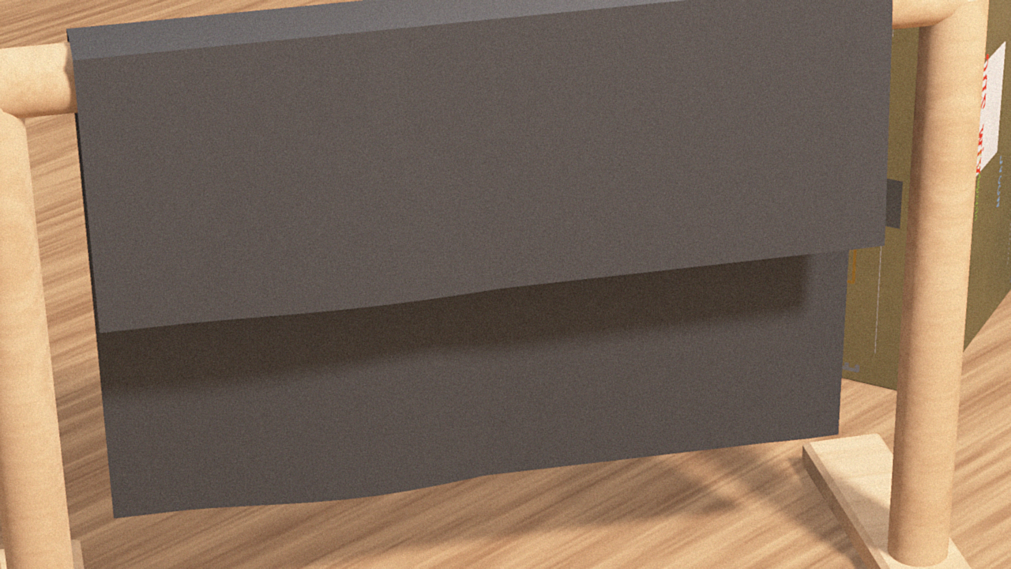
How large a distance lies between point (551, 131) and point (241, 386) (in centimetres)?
13.6

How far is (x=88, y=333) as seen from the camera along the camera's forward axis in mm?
1083

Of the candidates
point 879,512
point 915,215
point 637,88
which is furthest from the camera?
point 879,512

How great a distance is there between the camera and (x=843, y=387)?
1034mm

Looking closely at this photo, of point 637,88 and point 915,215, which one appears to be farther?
point 915,215

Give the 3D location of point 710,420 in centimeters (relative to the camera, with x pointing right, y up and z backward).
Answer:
(6.9, -4.6, -88.6)

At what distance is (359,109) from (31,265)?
0.354 ft

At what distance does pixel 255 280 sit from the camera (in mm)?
789

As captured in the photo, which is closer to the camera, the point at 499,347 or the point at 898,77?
the point at 499,347

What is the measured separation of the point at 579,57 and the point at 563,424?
0.485 feet

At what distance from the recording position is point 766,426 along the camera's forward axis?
0.89 metres

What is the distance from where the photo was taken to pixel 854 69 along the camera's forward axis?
0.80 metres

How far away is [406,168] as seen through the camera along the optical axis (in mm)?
783

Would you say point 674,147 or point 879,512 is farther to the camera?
point 879,512

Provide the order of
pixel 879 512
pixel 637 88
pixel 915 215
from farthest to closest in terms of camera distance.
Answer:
pixel 879 512
pixel 915 215
pixel 637 88

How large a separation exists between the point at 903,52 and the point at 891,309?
0.11 metres

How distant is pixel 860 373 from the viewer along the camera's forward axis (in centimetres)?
103.5

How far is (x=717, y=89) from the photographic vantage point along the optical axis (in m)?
0.80

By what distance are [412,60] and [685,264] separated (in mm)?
113

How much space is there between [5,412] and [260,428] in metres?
0.09

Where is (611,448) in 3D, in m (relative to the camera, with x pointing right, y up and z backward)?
(0.036, -0.055, -0.883)

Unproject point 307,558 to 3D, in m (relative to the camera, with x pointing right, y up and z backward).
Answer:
(-0.070, -0.097, -0.933)

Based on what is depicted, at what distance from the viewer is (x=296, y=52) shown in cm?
76.1
